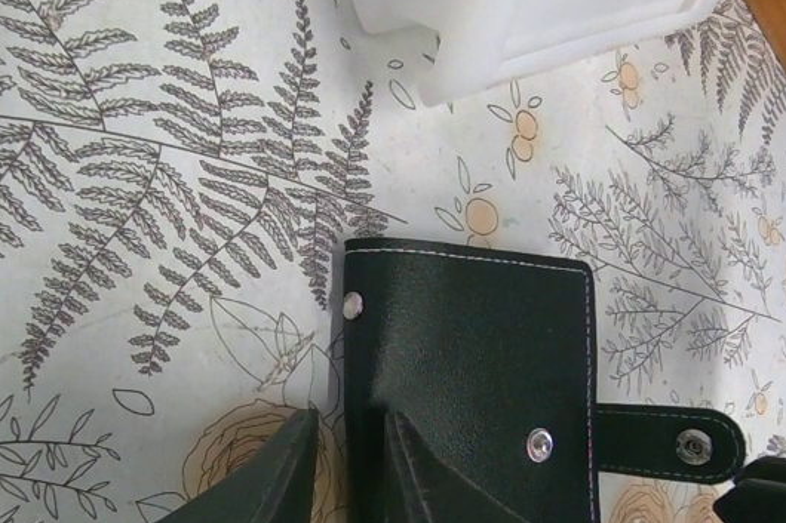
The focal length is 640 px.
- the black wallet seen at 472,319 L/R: right
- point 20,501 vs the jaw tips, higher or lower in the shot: lower
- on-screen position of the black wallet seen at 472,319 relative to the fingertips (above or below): above
